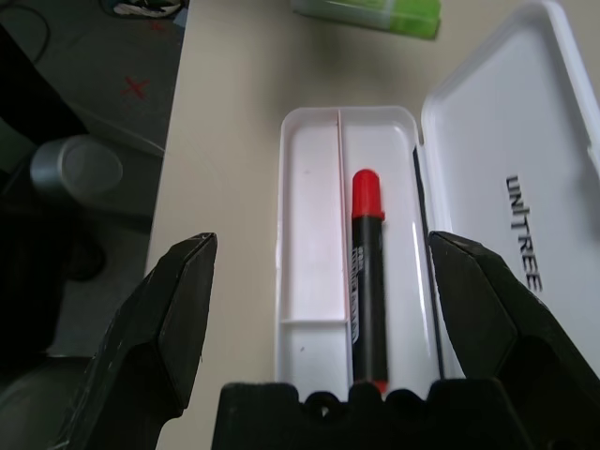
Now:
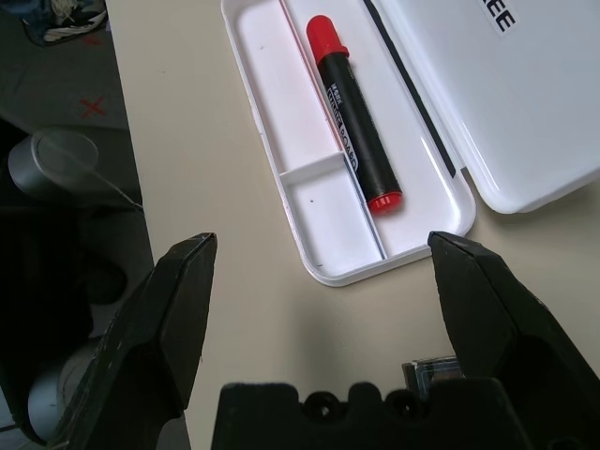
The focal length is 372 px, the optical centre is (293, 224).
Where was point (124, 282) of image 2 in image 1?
[101, 266]
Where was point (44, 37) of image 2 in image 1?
[114, 8]
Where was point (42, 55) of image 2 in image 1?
[106, 24]
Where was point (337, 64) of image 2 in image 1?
[370, 228]
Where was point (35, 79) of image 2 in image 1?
[90, 42]
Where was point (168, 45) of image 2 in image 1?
[221, 132]
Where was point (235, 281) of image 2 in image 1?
[204, 402]
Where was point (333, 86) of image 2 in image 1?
[360, 249]
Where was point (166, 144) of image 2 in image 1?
[186, 233]
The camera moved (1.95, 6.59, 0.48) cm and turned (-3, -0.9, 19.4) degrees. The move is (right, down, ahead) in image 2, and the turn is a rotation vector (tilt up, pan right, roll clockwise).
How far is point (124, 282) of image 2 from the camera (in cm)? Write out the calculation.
In image 1: (101, 266)
Lens distortion: small
Without the rotation = (101, 266) rotated by (3, 0.9, -19.4) degrees = (131, 306)
Disparity in y = 306 - 282 = 24 px
Pixels from centre = 306 - 224 = 82 px
Depth = (focal length × move down - pixels from centre × move ahead) / disparity = (372 × 6.59 - 82 × 0.48) / 24 = (2451.48 - 39.36) / 24 = 2412.12 / 24 = 100.5 cm
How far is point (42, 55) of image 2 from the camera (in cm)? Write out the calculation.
In image 1: (106, 24)
Lens distortion: small
Without the rotation = (106, 24) rotated by (3, 0.9, -19.4) degrees = (49, 75)
Disparity in y = 75 - 55 = 20 px
Pixels from centre = 75 - 224 = -149 px
Depth = (focal length × move down - pixels from centre × move ahead) / disparity = (372 × 6.59 - (-149) × 0.48) / 20 = (2451.48 - (-71.52)) / 20 = 2523 / 20 = 126.2 cm
